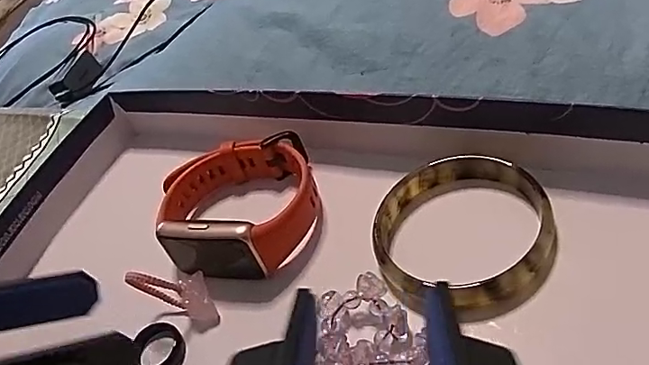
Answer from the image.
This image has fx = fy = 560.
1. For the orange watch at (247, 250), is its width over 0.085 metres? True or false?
False
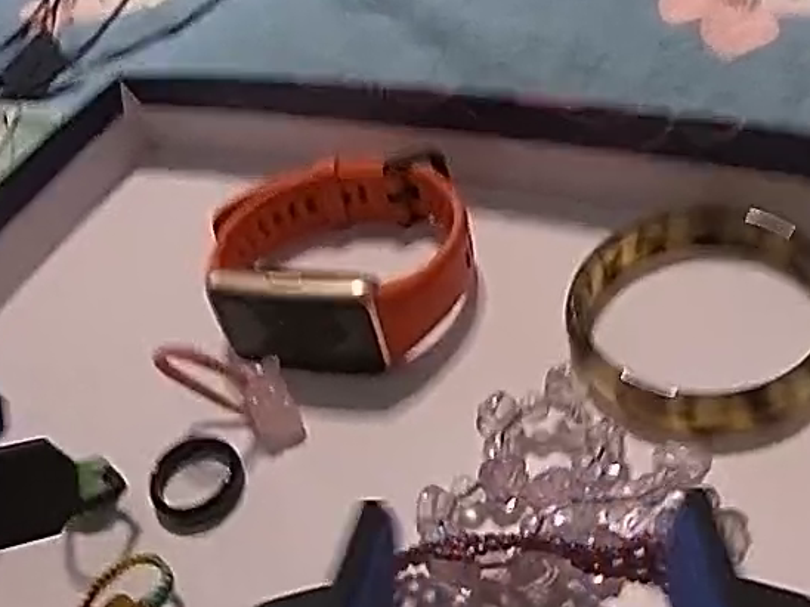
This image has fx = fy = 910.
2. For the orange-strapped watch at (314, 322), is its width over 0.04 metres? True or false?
True
